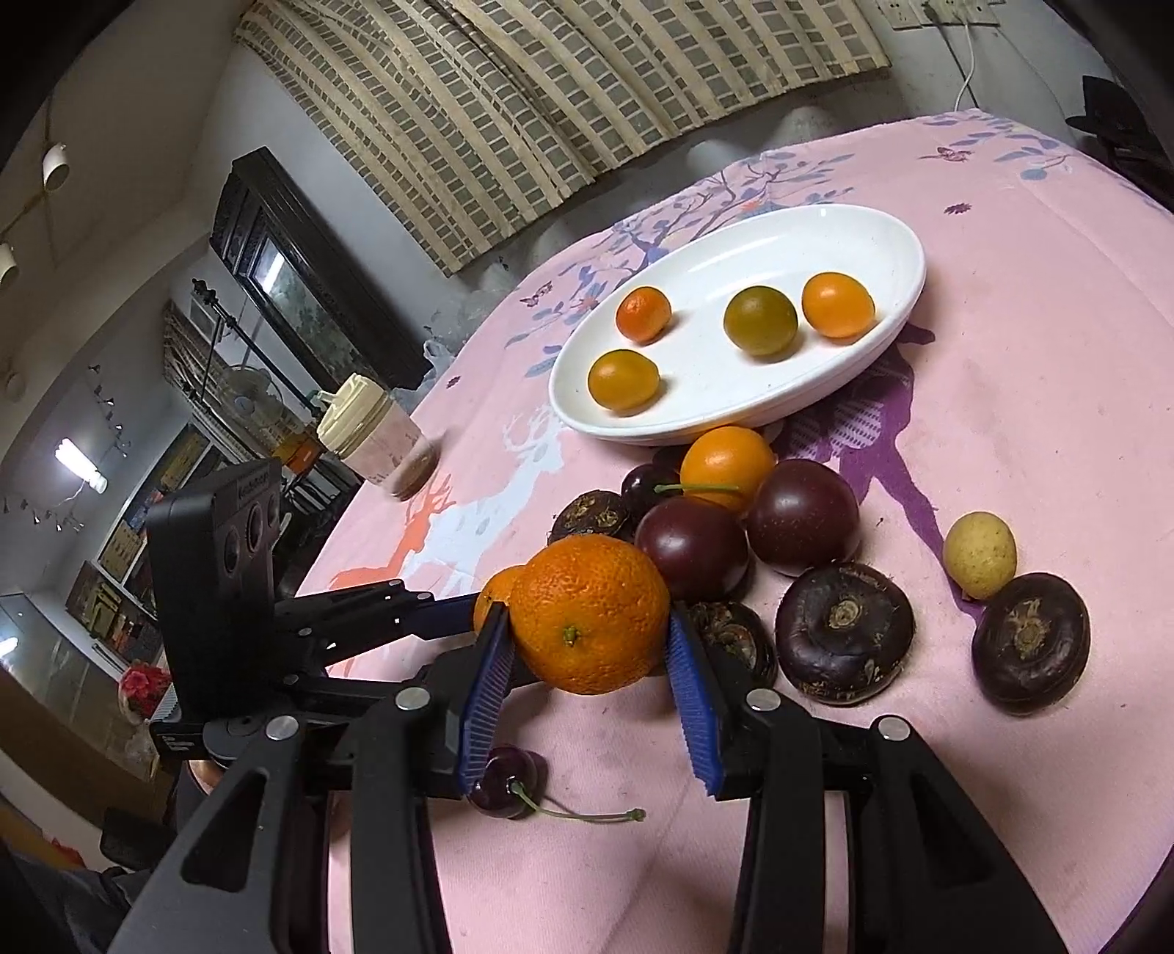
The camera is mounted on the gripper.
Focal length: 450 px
Measured against the dark cherry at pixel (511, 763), the white plate at pixel (715, 382) falls to the right in the image.
In camera directions, the orange fruit at pixel (588, 604) must be moved to the white plate at pixel (715, 382) by 70 mm to the right, 91 mm up and 131 mm forward.
the on-screen vertical direction for getting the dark cherry to the white plate at pixel (715, 382) is up
